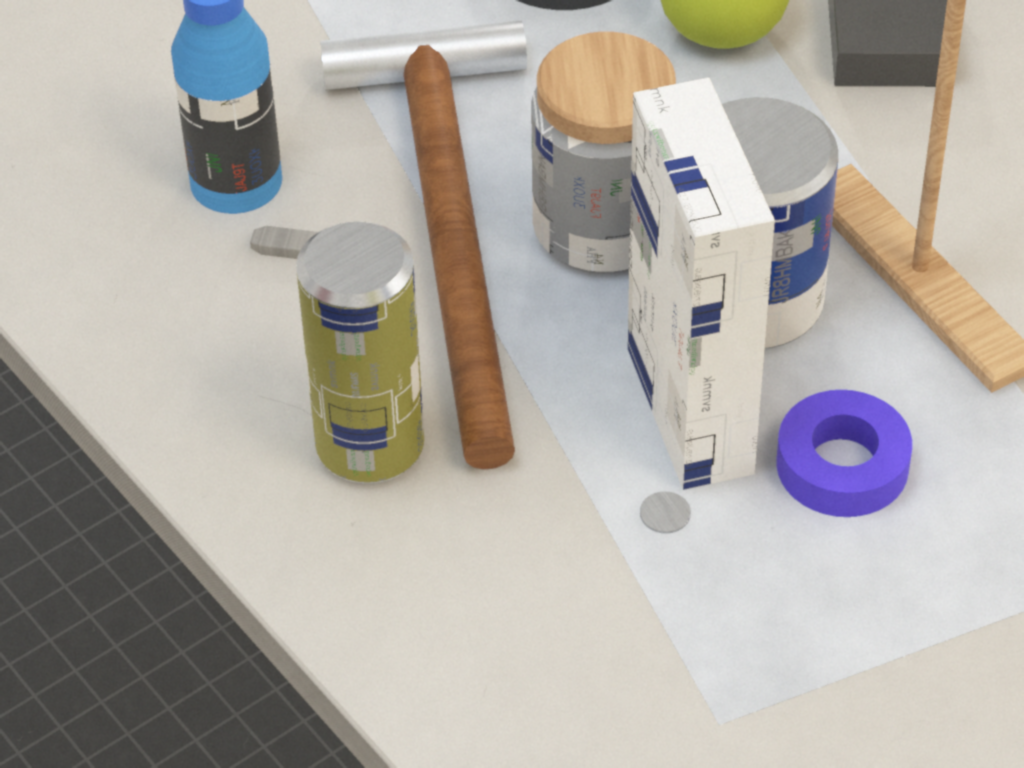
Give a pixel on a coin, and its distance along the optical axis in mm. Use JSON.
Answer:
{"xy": [665, 512], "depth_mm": 1341}

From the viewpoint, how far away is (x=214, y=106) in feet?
4.654

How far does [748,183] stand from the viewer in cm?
123.7

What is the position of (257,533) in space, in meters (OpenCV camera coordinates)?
(-0.121, 0.071, 1.340)

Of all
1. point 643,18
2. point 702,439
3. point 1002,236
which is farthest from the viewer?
point 643,18

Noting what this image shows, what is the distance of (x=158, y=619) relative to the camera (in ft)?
8.102

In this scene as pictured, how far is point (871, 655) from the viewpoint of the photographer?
4.224 ft

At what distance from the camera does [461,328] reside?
4.556 ft

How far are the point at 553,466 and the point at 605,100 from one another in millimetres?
180

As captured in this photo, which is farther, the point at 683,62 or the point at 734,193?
the point at 683,62

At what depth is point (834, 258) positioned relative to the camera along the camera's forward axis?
1.449 m

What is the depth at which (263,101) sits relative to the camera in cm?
143.2

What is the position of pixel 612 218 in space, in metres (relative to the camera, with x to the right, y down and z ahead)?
(0.050, -0.083, 1.408)

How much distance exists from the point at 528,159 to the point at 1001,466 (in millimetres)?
311

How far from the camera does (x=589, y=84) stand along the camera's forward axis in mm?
1381

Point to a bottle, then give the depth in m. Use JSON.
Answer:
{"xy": [226, 106], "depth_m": 1.419}

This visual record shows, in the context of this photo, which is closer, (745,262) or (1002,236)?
(745,262)

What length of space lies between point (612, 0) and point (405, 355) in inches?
14.25

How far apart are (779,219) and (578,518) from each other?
17.1cm
